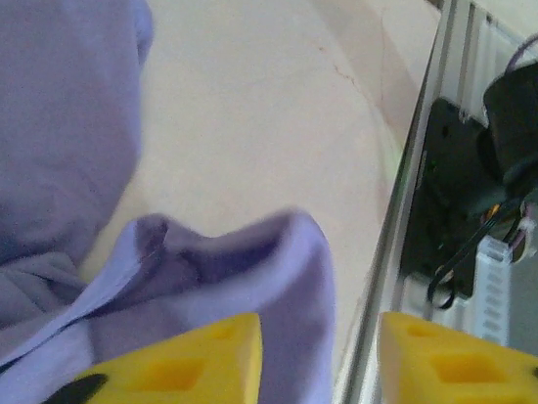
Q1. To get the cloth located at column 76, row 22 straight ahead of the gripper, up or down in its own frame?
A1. up

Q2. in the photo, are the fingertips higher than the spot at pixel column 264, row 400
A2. yes

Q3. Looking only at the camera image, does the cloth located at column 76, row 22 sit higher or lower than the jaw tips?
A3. higher

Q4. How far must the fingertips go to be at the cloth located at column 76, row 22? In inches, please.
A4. 10.1

